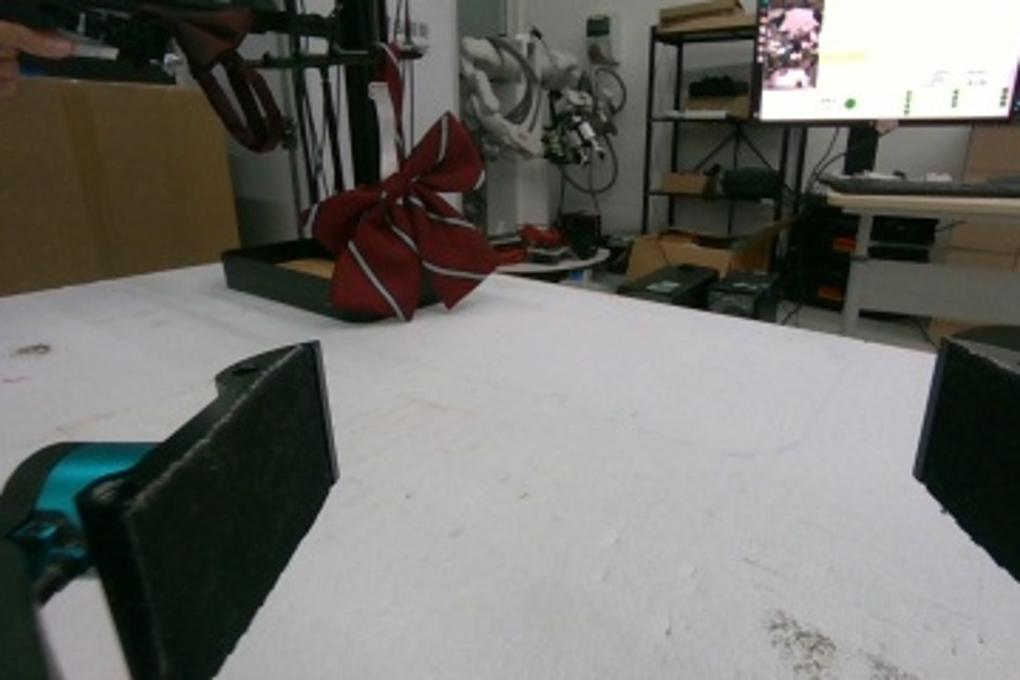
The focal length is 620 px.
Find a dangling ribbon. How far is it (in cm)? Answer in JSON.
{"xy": [398, 236], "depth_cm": 44.0}
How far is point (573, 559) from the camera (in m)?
0.20
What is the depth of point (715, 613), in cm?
18.1
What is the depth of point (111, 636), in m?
0.17
